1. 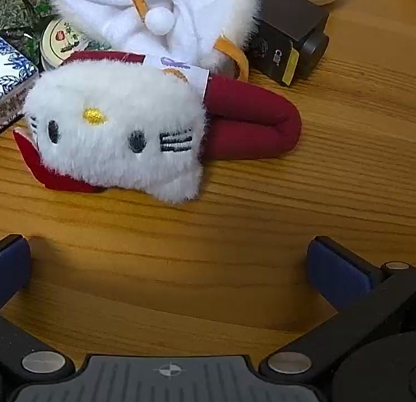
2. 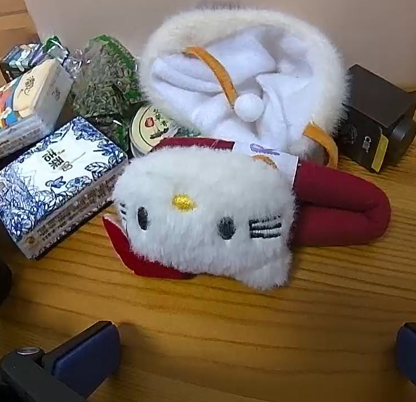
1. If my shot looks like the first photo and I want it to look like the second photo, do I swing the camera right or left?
left
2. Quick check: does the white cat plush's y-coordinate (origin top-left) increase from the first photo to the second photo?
yes
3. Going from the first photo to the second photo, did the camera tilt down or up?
up
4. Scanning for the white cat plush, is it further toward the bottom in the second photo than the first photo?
yes
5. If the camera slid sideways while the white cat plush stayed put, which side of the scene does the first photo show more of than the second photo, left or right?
right
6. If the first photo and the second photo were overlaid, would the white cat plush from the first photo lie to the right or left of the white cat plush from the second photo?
left
